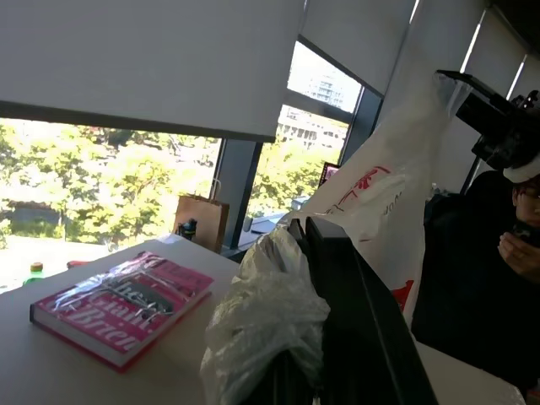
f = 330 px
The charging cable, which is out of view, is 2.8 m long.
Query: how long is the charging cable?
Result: 2.8 m
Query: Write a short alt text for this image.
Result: Wrist-camera view of a pink book and plastic bags at a white table beside bright windows.
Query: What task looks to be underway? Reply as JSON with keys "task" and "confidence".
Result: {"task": "handling a plastic bag with the gripper near a book on a table", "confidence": "low"}
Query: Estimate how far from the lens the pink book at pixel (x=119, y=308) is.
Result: Approx. 47.0 centimeters
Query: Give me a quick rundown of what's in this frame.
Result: A pink hardcover book lies on a white table by large windows with partly lowered blinds and sunlit trees outside. Dark gripper parts and a crumpled translucent plastic bag fill the lower middle, with a white plastic bag with red print behind them. A person in dark clothes stands at the right edge, and a brown paper bag is near the window.
